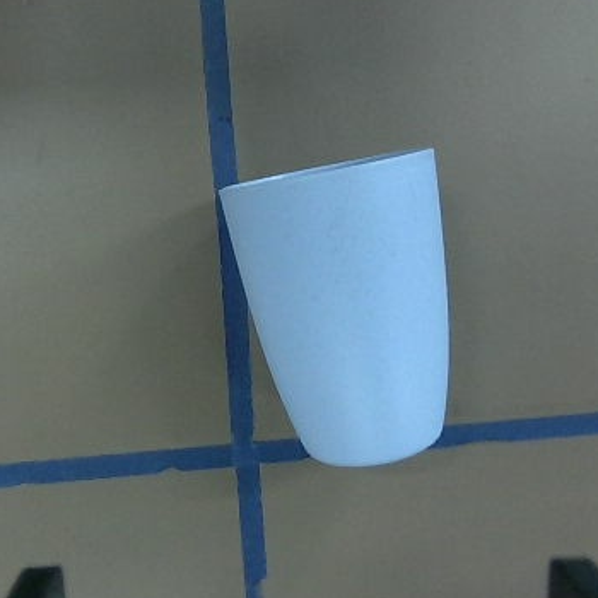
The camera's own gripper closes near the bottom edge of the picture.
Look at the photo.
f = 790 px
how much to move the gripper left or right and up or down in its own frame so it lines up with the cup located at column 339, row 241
1.8 centimeters right and 6.5 centimeters up
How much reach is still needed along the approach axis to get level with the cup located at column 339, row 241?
10.0 centimeters
